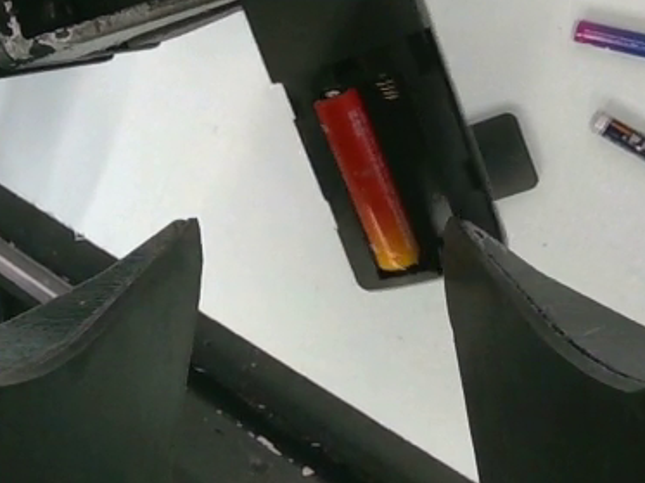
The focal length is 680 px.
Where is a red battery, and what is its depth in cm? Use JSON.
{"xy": [344, 120], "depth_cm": 14.5}
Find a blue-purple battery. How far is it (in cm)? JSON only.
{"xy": [593, 33], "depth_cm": 30.3}
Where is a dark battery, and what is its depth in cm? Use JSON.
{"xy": [614, 128], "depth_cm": 29.7}
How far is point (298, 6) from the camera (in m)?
0.145
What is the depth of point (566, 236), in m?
0.310
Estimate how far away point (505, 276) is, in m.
0.107
